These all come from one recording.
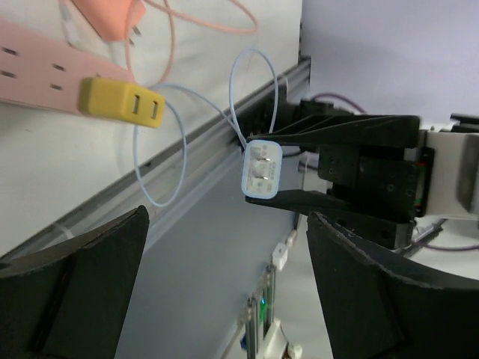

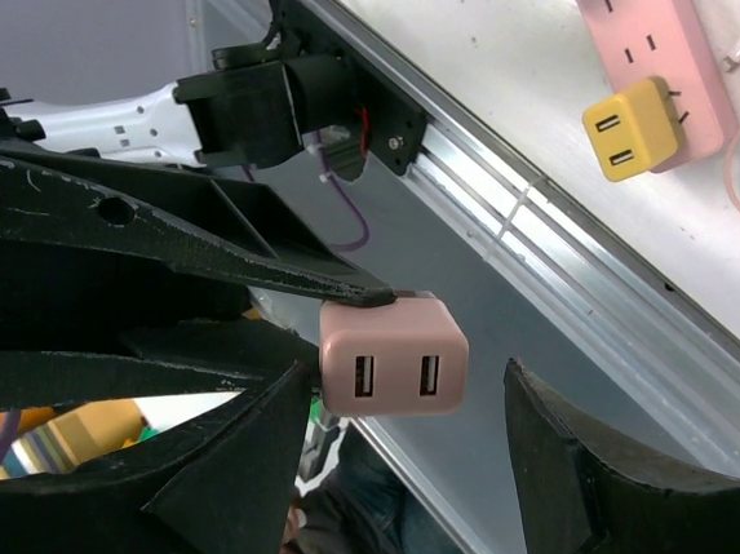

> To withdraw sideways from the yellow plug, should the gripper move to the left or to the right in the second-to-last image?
Right
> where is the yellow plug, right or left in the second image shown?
Right
